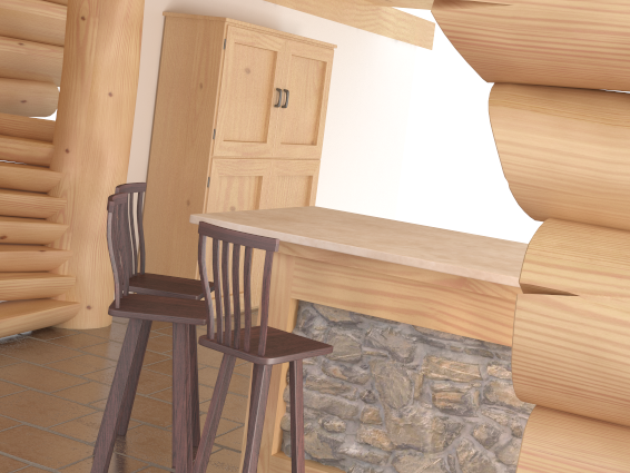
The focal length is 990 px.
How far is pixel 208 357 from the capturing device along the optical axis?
22.9ft

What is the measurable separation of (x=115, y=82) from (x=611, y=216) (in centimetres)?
549

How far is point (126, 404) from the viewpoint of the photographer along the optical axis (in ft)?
17.3

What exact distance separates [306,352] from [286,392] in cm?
71

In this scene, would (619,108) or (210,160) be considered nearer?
(619,108)

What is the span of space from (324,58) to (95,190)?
2718 millimetres

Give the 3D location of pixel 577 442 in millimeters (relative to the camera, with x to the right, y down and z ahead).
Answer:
(613, 481, 2302)

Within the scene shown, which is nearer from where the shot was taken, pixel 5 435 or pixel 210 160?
pixel 5 435

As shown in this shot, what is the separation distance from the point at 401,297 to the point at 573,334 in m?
2.09

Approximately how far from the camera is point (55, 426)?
533 centimetres

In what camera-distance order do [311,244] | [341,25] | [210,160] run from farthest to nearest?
1. [341,25]
2. [210,160]
3. [311,244]

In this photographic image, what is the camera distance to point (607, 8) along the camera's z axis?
2112 mm

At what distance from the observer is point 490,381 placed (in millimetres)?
4180

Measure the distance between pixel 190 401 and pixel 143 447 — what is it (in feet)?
2.04

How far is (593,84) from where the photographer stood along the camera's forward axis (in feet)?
7.51

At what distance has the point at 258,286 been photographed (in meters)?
8.68

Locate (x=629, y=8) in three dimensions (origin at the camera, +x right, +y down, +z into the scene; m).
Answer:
(0.69, -0.50, 2.09)

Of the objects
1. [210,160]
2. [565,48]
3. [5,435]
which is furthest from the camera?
[210,160]

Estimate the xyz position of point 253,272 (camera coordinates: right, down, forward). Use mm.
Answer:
(-524, 301, 8557)

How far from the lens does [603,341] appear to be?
7.13ft

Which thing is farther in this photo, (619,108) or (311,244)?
(311,244)

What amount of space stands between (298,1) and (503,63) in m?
7.52

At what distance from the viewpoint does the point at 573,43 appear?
7.18ft
